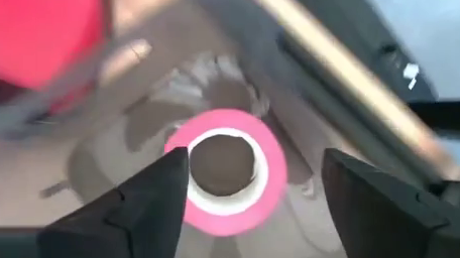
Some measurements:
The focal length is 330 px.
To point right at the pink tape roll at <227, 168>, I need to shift 1.1 centimetres left and 4.1 centimetres down.
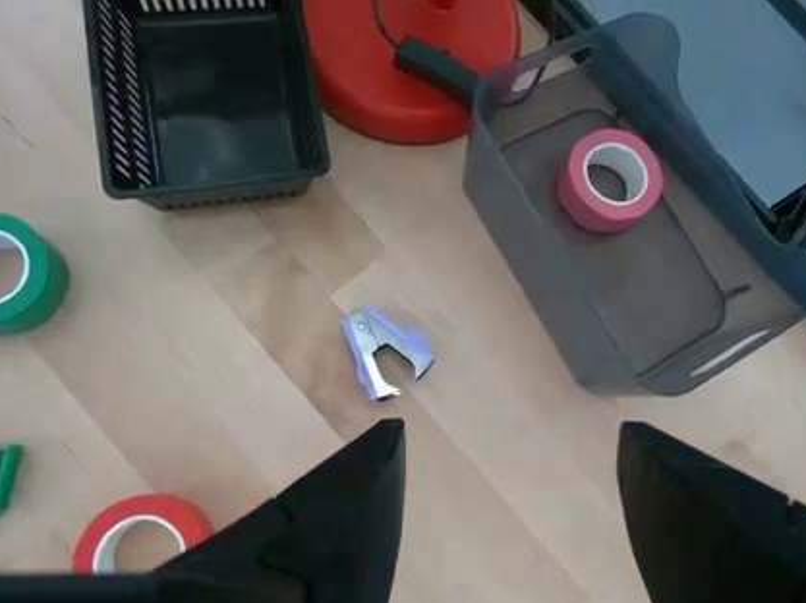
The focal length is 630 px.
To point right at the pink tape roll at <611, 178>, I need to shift 8.9 centimetres right and 1.1 centimetres up.
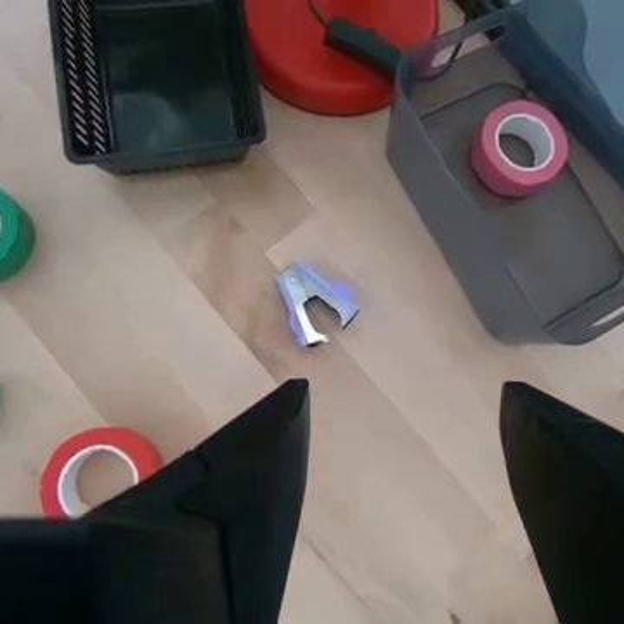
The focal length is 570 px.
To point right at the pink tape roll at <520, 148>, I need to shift 10.5 centimetres right and 2.2 centimetres up.
